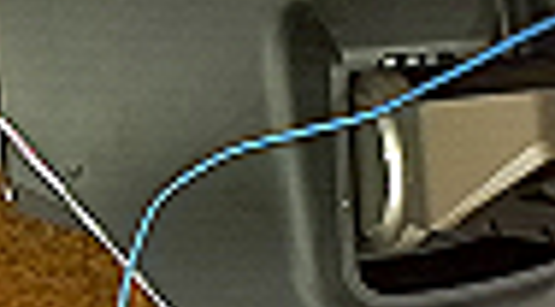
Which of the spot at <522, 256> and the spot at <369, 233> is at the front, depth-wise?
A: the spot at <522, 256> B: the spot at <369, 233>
B
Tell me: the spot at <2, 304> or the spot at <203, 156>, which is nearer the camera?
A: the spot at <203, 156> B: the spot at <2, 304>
A
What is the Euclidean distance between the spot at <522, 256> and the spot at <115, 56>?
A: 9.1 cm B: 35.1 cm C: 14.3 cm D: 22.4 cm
B
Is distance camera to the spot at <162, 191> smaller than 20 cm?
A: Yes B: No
B
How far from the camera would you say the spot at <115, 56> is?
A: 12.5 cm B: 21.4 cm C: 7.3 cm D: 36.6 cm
D
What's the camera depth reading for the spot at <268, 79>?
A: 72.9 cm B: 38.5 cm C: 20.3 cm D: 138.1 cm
B
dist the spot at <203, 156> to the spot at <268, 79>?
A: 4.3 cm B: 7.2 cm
B
